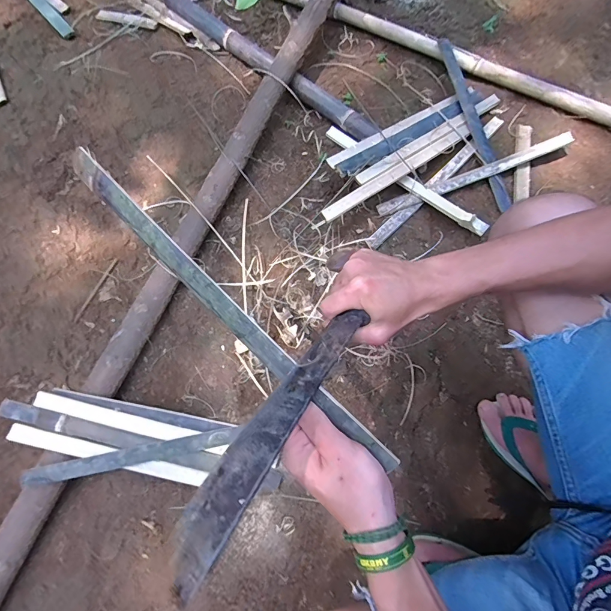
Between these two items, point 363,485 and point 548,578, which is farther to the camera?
point 548,578

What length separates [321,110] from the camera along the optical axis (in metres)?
0.89

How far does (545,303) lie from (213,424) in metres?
0.54

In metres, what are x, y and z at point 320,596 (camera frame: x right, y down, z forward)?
(0.024, 0.483, 0.627)

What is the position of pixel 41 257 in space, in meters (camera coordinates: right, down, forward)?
(-0.563, -0.102, 0.804)

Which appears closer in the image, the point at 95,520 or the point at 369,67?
the point at 95,520

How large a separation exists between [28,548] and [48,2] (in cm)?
128.6

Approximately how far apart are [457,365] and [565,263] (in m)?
0.41

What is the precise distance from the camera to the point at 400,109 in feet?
2.96

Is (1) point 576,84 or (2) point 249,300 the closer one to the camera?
(2) point 249,300

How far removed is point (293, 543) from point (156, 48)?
3.820 ft

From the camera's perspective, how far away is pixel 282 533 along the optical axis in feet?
2.11

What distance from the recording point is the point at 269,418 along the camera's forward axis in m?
0.28

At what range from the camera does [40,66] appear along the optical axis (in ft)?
3.12

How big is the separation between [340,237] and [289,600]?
675 mm

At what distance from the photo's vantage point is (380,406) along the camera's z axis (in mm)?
697

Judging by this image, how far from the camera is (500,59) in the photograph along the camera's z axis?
944mm

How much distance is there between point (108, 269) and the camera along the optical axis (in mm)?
800

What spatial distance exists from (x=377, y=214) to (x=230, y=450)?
0.68 metres

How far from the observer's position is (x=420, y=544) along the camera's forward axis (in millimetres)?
623

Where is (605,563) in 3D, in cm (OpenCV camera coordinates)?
(27.4, 23.6, 34.6)

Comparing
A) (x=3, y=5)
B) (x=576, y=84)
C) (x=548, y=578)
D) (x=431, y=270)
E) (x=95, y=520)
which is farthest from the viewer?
(x=3, y=5)

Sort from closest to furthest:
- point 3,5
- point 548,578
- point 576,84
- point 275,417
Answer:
1. point 275,417
2. point 548,578
3. point 576,84
4. point 3,5
